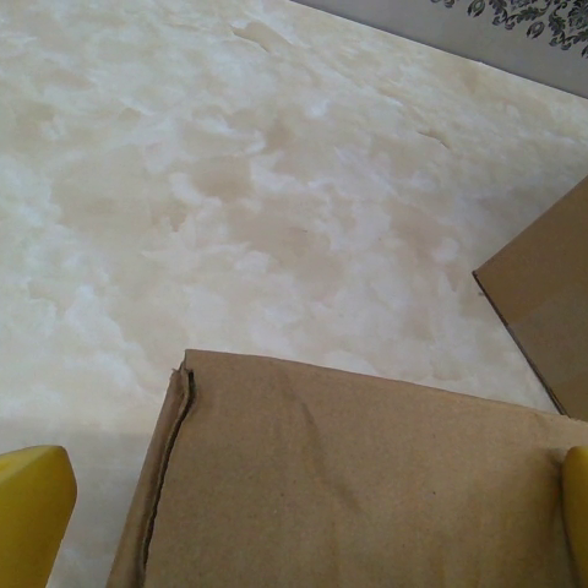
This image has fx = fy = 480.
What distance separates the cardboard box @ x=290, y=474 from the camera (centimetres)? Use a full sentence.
In this image, the depth of the cardboard box @ x=290, y=474 is roughly 8.9 cm.

